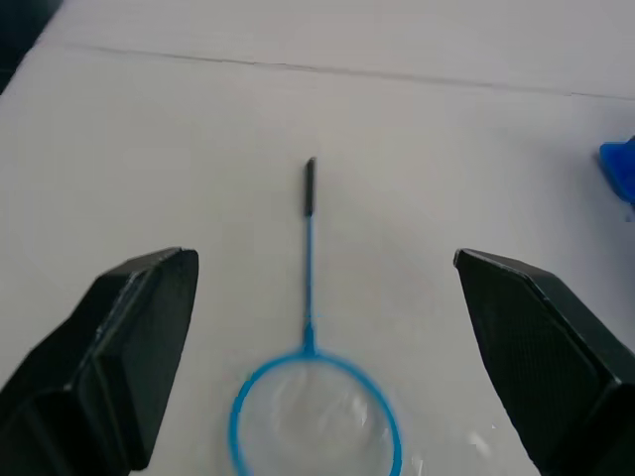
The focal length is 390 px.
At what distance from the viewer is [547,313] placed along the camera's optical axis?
0.066m

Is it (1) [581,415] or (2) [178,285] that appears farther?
(2) [178,285]

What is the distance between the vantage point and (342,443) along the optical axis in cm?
16.7

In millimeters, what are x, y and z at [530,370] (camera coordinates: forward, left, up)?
(70, -40, -24)

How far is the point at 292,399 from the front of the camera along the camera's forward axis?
0.173m

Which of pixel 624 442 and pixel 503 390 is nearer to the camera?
pixel 624 442

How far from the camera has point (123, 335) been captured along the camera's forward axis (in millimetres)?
61

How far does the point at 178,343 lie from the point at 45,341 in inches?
1.17

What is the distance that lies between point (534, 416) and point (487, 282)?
2.8cm

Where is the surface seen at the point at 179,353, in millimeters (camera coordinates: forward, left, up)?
(86, 29, -26)

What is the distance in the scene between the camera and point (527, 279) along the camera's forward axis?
0.073 metres

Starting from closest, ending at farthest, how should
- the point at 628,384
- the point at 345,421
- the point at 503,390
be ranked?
the point at 628,384 < the point at 503,390 < the point at 345,421

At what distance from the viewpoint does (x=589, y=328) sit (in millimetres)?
62

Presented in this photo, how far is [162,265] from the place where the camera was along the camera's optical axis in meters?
0.077

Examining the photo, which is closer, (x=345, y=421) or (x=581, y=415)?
(x=581, y=415)

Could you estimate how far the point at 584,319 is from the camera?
6.4 cm

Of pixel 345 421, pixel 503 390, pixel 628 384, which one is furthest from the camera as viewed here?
pixel 345 421

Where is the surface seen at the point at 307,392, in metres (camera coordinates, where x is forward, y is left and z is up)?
(0.175, 0.002, -0.069)

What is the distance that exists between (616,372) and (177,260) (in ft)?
0.265

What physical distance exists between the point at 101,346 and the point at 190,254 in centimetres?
4.1

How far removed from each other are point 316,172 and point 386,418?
5.68 inches

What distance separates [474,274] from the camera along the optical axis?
9.3cm
